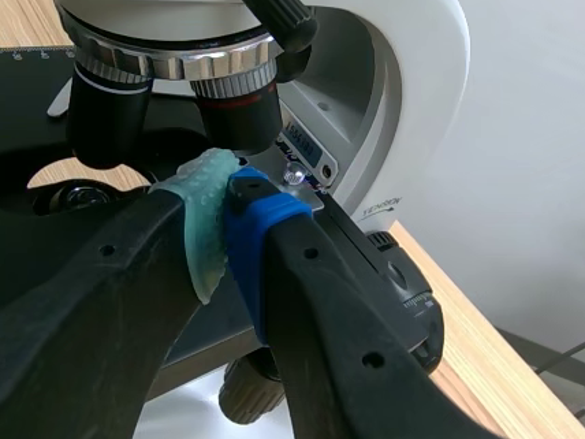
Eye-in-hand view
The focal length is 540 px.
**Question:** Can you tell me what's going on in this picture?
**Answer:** A gripper with two black fingers, one with a teal tip and one with a blue tip, is reaching toward the stage of a white and black microscope on a wooden surface.

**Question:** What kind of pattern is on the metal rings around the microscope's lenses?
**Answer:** Fine ridges, like knurling.

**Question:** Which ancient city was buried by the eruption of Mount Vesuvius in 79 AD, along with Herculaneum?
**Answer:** Pompeii was buried by that eruption.

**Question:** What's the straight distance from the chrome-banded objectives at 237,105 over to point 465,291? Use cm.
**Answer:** 136.0

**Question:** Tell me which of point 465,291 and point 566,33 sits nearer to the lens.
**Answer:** point 566,33

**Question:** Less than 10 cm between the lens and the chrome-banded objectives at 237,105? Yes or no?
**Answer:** no

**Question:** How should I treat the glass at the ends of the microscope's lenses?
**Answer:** Gently, without touching the glass.

